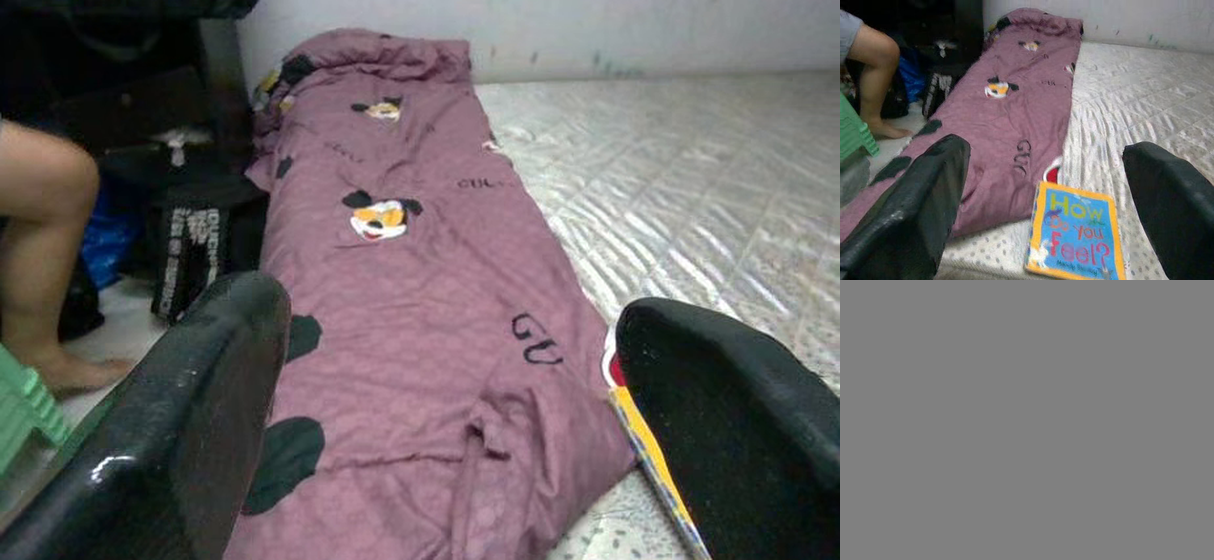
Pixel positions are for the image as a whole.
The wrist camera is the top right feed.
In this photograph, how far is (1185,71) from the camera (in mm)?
1126

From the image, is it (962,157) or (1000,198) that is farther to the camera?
(1000,198)

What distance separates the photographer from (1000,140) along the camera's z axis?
2.064 ft

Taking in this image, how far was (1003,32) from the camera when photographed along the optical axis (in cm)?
132.3

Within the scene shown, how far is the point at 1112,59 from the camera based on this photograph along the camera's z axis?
119.3 cm

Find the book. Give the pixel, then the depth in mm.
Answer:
(1074, 237), 432 mm

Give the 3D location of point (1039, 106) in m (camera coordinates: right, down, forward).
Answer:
(0.038, -0.099, 0.768)

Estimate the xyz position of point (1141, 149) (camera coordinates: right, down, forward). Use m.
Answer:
(0.043, 0.005, 0.089)

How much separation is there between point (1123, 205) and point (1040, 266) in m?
0.230

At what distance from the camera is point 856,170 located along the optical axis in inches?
40.80

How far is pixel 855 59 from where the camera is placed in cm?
91.0

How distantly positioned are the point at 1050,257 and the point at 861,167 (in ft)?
3.339

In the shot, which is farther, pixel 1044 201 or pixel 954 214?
pixel 1044 201

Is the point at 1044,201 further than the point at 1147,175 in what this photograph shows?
Yes

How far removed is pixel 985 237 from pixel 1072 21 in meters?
1.226

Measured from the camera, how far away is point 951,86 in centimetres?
119.8

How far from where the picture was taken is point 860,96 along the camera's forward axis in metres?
1.018

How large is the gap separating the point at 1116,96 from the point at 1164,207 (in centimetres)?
88.5
